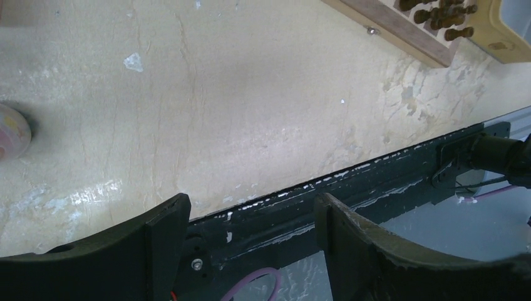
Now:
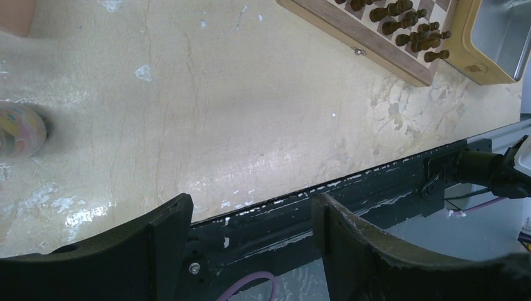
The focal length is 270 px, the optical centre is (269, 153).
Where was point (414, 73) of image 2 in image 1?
[432, 53]
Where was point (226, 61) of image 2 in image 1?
[224, 46]
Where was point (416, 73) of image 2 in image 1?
[434, 53]
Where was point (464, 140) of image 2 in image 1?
[481, 124]
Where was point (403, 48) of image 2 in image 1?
[422, 26]
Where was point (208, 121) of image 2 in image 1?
[206, 113]
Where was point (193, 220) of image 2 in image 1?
[193, 217]
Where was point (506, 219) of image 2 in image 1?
[518, 204]
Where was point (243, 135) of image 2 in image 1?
[245, 127]
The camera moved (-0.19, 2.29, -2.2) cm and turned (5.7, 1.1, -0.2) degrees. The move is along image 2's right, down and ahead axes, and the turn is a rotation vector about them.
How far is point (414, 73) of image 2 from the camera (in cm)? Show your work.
Same point in image 1: (432, 53)
Lens distortion: small
Corrected for the turn = (432, 53) rotated by (-5.7, -1.1, 0.2) degrees = (420, 84)
Shift in y = 84 − 73 = 11 px
Pixels from centre = 84 − 153 = -69 px
Depth = (focal length × move down − pixels from centre × move ahead) / shift = (270 × 2.29 − (-69) × (-2.2)) / 11 = (618.3 − 151.8) / 11 = 466.5 / 11 = 42.4 cm
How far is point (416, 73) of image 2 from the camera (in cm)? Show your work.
Same point in image 1: (434, 53)
Lens distortion: small
Corrected for the turn = (434, 53) rotated by (-5.7, -1.1, 0.2) degrees = (422, 84)
Shift in y = 84 − 73 = 11 px
Pixels from centre = 84 − 153 = -69 px
Depth = (focal length × move down − pixels from centre × move ahead) / shift = (270 × 2.29 − (-69) × (-2.2)) / 11 = (618.3 − 151.8) / 11 = 466.5 / 11 = 42.4 cm
